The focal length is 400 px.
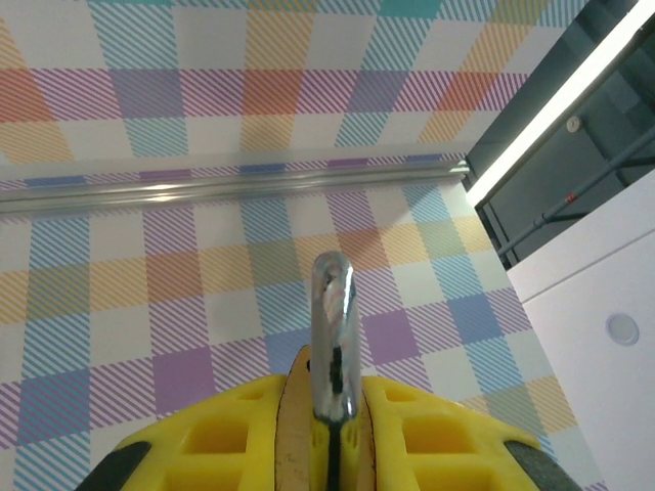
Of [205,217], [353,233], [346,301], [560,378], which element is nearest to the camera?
[346,301]

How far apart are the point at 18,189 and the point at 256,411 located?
2.544ft

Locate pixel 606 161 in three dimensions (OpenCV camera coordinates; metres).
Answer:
(1.733, -0.522, 2.420)

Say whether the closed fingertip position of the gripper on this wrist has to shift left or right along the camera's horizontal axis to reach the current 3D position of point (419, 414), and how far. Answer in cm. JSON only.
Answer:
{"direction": "right", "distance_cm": 1.7}

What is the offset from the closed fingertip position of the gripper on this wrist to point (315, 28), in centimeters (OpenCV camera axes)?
(-0.9, -32.9, 44.4)

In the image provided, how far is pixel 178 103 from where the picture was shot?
1.943 feet

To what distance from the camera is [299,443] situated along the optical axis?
0.07 m

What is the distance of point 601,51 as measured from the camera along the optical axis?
5.700 ft

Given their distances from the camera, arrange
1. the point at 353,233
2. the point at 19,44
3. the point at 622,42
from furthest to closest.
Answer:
the point at 622,42 → the point at 353,233 → the point at 19,44

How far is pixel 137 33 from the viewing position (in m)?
0.48

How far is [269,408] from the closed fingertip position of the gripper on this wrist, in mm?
22

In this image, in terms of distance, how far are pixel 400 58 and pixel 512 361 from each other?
56.6cm

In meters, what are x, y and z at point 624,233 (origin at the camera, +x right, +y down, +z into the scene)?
(1.351, -0.059, 1.773)

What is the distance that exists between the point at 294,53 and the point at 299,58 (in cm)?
1.2

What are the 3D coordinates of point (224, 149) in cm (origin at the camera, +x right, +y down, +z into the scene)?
(-17.1, -17.1, 70.6)

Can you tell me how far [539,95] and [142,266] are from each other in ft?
10.12

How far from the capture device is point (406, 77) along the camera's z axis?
0.66 m

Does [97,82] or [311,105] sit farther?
[311,105]

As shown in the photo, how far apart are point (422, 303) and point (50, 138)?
672 mm

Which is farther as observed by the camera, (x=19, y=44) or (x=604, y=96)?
(x=604, y=96)

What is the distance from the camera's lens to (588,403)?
6.367 ft

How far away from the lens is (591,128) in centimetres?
251.0

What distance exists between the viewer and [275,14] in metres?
0.51

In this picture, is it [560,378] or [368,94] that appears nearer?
[368,94]

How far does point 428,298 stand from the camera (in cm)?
77.0

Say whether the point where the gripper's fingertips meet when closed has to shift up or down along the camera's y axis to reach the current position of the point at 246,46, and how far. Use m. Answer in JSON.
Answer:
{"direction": "up", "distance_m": 0.304}

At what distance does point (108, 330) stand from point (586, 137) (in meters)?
2.89
